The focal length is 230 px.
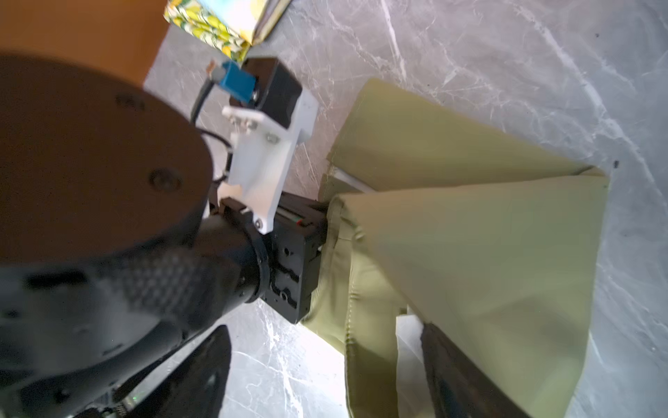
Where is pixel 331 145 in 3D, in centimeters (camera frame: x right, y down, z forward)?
(0.5, -6.0, 25.9)

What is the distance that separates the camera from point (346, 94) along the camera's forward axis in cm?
26.0

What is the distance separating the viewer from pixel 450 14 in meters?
0.232

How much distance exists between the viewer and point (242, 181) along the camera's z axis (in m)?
0.159

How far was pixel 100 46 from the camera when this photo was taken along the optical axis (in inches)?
13.65

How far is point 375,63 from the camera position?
0.253m

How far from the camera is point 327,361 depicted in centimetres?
23.3

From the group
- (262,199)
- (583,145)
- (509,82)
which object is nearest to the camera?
(262,199)

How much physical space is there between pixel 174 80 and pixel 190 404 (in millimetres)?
422

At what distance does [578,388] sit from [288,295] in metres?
0.218

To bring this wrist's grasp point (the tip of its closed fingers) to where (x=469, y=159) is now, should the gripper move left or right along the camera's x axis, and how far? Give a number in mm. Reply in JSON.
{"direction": "right", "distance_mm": 129}

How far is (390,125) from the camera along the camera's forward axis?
0.785ft

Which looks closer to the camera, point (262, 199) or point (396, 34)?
point (262, 199)

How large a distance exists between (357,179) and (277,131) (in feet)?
0.382

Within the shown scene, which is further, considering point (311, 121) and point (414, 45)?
point (414, 45)

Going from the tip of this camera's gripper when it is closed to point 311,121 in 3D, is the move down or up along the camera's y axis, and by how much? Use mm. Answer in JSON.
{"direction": "up", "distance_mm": 106}

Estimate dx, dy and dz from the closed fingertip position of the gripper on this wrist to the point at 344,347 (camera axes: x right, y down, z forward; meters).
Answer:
(0.016, 0.079, 0.131)

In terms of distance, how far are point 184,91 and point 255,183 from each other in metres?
0.294

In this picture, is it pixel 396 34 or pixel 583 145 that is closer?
pixel 583 145

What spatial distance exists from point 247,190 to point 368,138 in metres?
0.142

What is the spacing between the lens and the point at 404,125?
23.4 centimetres

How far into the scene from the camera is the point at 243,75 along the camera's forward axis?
13.8cm

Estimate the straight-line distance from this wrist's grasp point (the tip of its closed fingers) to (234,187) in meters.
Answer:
0.112

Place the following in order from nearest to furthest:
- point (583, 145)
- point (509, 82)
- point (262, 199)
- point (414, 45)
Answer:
point (262, 199)
point (583, 145)
point (509, 82)
point (414, 45)

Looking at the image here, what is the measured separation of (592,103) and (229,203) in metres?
0.288

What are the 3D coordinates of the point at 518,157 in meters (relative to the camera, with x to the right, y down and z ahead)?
(0.163, -0.037, 0.199)

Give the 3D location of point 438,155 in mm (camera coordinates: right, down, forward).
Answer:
(106, -43, 220)
